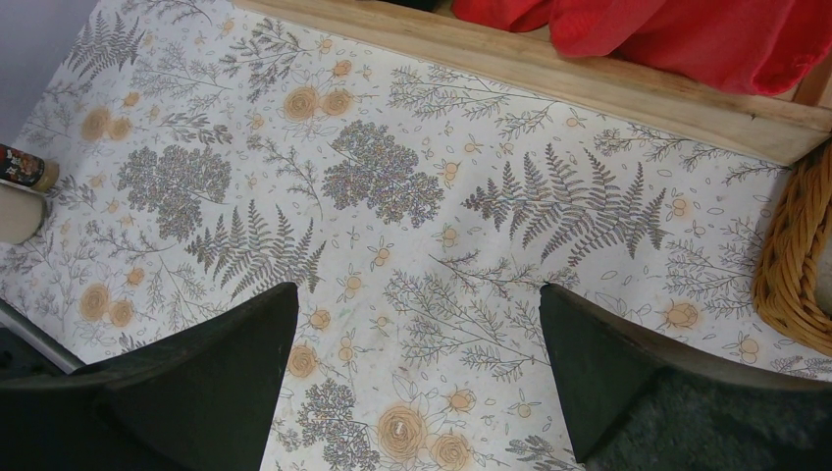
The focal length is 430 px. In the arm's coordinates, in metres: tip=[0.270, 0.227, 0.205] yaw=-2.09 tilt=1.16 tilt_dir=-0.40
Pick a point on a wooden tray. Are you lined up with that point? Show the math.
Wooden tray: pixel (766, 128)
Where the gripper would land if lowered straight down: (486, 325)
Offset right in the image ≈ 0.195 m
Offset up in the image ≈ 0.122 m
Image right, in the arm's axes = (cos(yaw), sin(yaw)) = (cos(-2.09), sin(-2.09)) = (-0.496, -0.868)
Image up, in the arm's axes = (-sin(yaw), cos(yaw)) = (0.868, -0.496)
Move = offset right × image right + offset up × image up = 0.195 × (-0.496, -0.868) + 0.122 × (0.868, -0.496) = (0.009, -0.230) m
Goal = tip + move = (0.270, 0.227) + (0.009, -0.230) = (0.279, -0.003) m
Distance to move = √(0.009² + (-0.230)²) = 0.230 m
Lined up (within 0.02 m)? 0.230 ≥ 0.02, so no
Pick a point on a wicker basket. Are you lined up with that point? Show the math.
Wicker basket: pixel (790, 311)
Where the gripper would land if lowered straight down: (486, 325)
Offset right in the image ≈ 0.177 m
Offset up in the image ≈ 0.001 m
Image right, in the arm's axes = (cos(yaw), sin(yaw)) = (cos(-2.09), sin(-2.09)) = (-0.496, -0.868)
Image up, in the arm's axes = (-sin(yaw), cos(yaw)) = (0.868, -0.496)
Move = offset right × image right + offset up × image up = 0.177 × (-0.496, -0.868) + 0.001 × (0.868, -0.496) = (-0.087, -0.154) m
Goal = tip + move = (0.270, 0.227) + (-0.087, -0.154) = (0.183, 0.073) m
Distance to move = √((-0.087)² + (-0.154)²) = 0.177 m
Lined up (within 0.02 m)? 0.177 ≥ 0.02, so no
